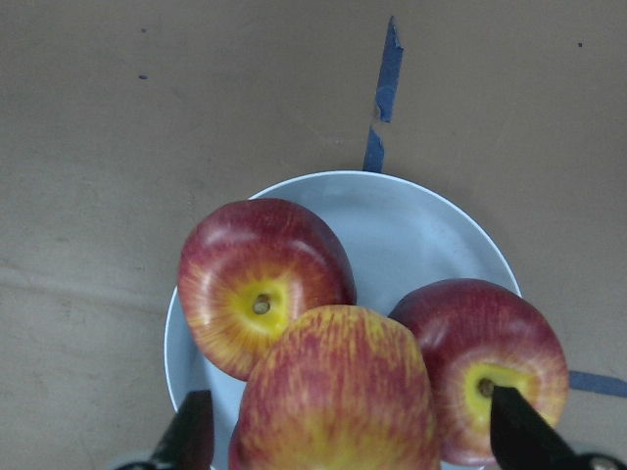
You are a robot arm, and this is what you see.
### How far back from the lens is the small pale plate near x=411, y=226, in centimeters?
23 centimeters

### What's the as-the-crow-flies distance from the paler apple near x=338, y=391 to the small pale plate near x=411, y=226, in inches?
5 inches

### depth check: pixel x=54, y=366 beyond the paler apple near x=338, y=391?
Yes

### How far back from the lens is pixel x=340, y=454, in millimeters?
115 millimeters

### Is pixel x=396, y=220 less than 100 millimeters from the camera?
No

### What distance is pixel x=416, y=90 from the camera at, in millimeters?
233 millimeters

